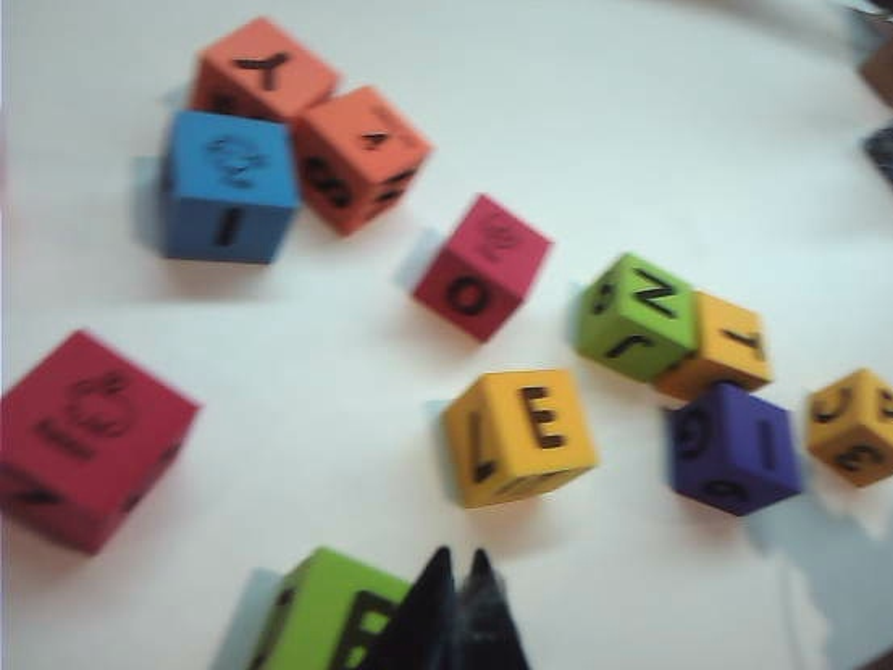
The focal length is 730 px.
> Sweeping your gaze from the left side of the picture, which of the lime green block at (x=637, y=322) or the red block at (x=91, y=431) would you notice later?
the lime green block
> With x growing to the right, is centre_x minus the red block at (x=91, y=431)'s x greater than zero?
yes
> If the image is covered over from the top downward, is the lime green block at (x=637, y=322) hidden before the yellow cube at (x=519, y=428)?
yes
